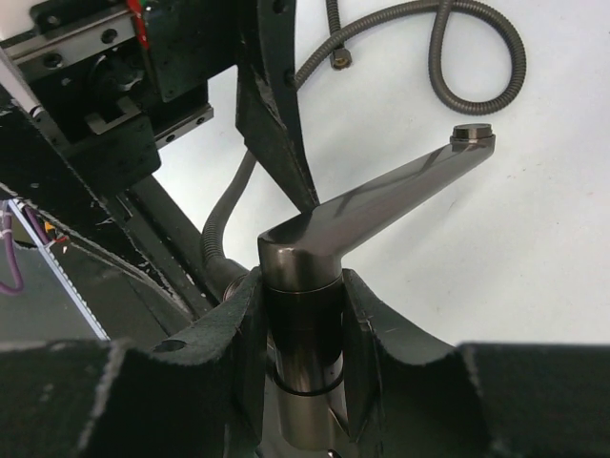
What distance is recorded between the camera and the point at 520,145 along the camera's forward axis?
0.384 m

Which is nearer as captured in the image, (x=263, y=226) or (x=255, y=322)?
(x=255, y=322)

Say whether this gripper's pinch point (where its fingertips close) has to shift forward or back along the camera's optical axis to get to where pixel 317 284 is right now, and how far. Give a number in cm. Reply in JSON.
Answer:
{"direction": "back", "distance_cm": 3.4}

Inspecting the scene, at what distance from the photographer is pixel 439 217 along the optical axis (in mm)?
386

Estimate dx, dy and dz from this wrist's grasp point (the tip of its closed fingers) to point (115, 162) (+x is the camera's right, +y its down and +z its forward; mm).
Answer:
(-91, -49, 27)

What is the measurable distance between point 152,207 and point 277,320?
1.237 feet

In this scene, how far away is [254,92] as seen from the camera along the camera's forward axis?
7.11 inches

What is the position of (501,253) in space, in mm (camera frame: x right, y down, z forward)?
(193, 22, 371)

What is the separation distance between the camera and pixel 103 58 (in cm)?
14.4

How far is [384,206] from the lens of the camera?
5.75 inches

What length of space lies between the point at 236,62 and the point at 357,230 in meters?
0.109

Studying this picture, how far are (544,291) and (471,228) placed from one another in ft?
0.297

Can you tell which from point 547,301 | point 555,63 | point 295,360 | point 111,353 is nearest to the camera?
point 111,353

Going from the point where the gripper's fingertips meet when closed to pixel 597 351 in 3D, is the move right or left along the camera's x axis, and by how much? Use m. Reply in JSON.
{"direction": "right", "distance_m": 0.027}

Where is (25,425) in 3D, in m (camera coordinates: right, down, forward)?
(-0.023, 0.016, 0.030)

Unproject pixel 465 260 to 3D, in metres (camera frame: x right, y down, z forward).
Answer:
(0.158, 0.029, 0.375)

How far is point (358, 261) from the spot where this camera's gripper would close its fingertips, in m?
0.249

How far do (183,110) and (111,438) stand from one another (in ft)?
0.640

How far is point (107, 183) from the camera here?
0.598ft

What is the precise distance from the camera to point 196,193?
438mm

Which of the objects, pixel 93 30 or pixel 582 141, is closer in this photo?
pixel 93 30

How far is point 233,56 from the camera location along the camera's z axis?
0.583ft

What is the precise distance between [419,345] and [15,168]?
13.1 cm

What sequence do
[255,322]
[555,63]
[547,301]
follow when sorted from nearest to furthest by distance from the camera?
[255,322] < [547,301] < [555,63]

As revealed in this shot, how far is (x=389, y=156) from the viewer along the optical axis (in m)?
0.405

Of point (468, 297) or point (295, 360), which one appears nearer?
point (295, 360)

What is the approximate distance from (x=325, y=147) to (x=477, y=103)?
0.551 feet
